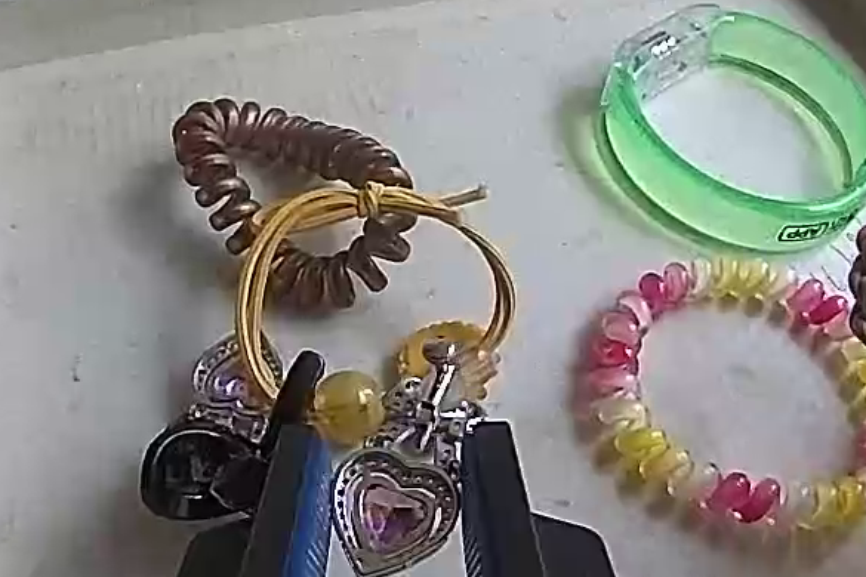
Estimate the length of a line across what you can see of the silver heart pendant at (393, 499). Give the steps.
Real size ≈ 1.8 cm
Endpoints: (375, 445), (415, 564)
Size in the image = √((415 − 375)² + (564 − 445)²) = 126 px
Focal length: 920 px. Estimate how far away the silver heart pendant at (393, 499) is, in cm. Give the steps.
Distance from the camera = focal length × real size ÷ size in the image = 920 × 1.8 ÷ 126 = 13.1 cm
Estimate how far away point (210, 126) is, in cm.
19.4
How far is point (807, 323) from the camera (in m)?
0.191
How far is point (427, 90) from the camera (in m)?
0.233
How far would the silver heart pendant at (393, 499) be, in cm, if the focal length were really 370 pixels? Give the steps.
Distance from the camera = focal length × real size ÷ size in the image = 370 × 1.8 ÷ 126 = 5.3 cm
